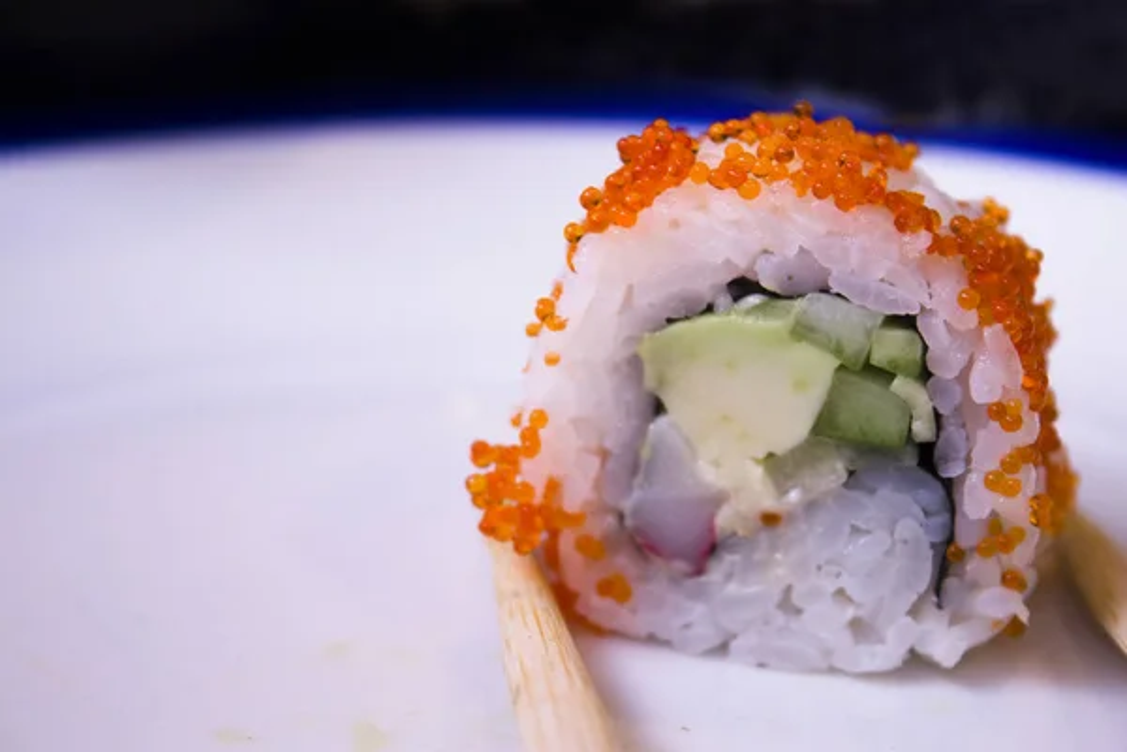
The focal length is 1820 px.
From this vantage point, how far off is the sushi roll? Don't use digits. fifteen centimetres
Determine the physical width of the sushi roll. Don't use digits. five centimetres
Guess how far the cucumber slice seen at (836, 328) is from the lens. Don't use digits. fifteen centimetres
